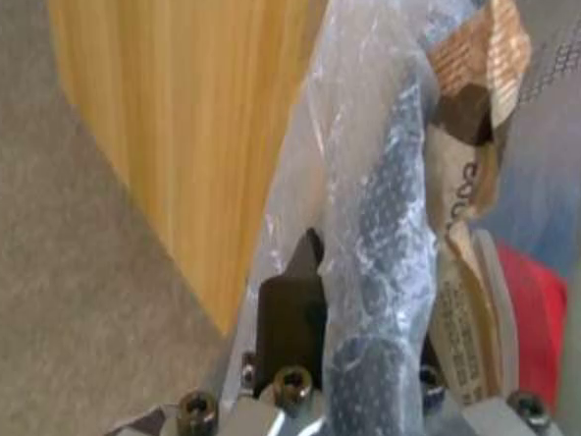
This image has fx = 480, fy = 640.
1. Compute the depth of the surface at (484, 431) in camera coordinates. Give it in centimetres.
8.4
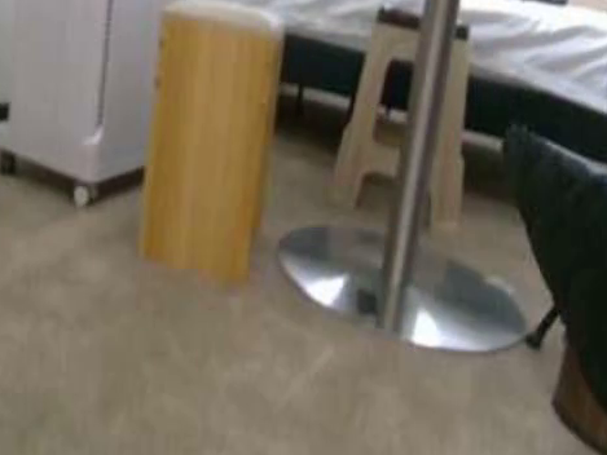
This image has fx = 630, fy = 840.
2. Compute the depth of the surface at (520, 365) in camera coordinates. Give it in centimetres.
120.6
